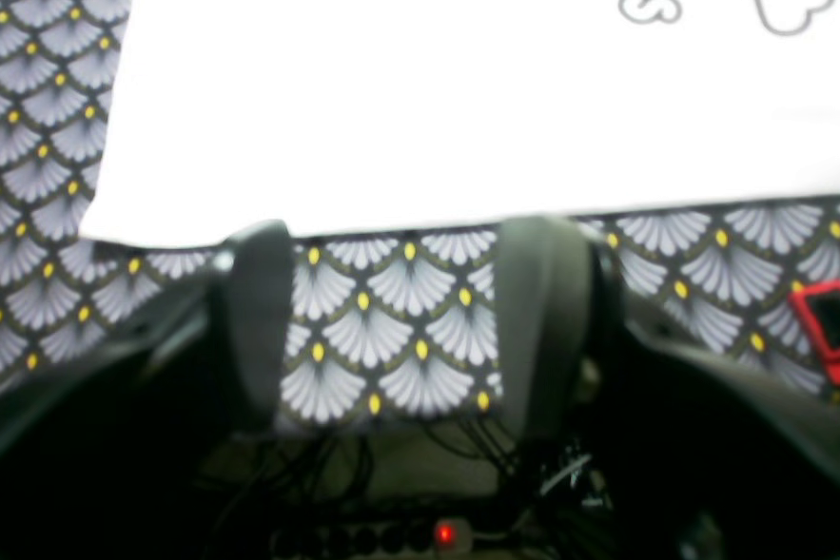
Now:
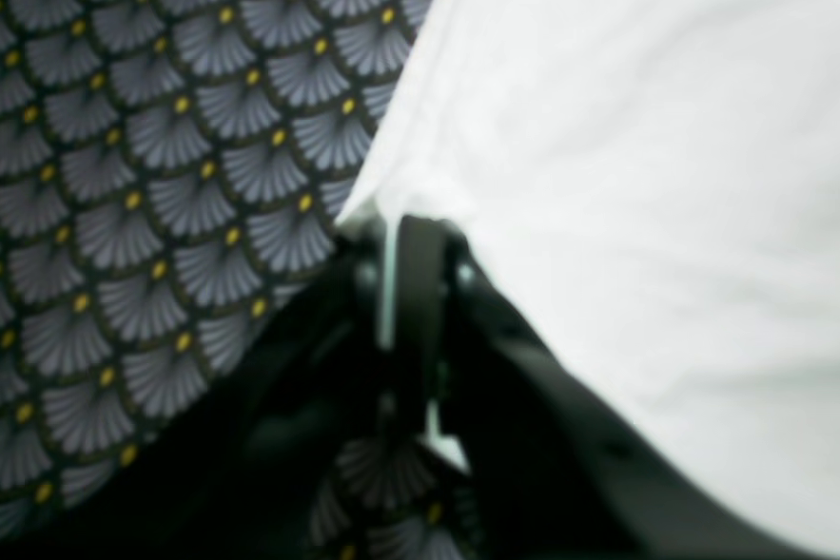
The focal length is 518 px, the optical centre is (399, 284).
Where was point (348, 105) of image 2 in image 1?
out of view
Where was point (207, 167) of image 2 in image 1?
[29, 48]
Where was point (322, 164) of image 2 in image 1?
[106, 17]
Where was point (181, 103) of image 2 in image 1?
[0, 19]
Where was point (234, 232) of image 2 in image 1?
[57, 76]
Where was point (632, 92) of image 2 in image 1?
out of view
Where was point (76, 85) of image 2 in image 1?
out of view
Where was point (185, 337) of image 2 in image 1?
[38, 146]
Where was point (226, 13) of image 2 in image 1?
out of view
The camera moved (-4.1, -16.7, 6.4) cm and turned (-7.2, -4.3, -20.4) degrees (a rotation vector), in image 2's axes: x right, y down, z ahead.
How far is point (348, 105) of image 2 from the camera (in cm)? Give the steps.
Match in image 1: out of view, so can't triangulate
Estimated depth ≈ 19.1 cm
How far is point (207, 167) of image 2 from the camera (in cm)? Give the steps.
Match in image 1: (29, 48)
Lens distortion: small
Without the rotation = (29, 48) rotated by (7.2, 4.3, 20.4) degrees = (175, -137)
Parallax in y = -137 - 167 = -304 px
Pixels from centre = -137 - 284 = -421 px
Depth = (focal length * move down - pixels from centre * move ahead) / parallax = (518 * (-16.7) - (-421) * 6.4) / (-304) = (-8650.6 - (-2694.4)) / (-304) = -5956.2 / (-304) = 19.6 cm
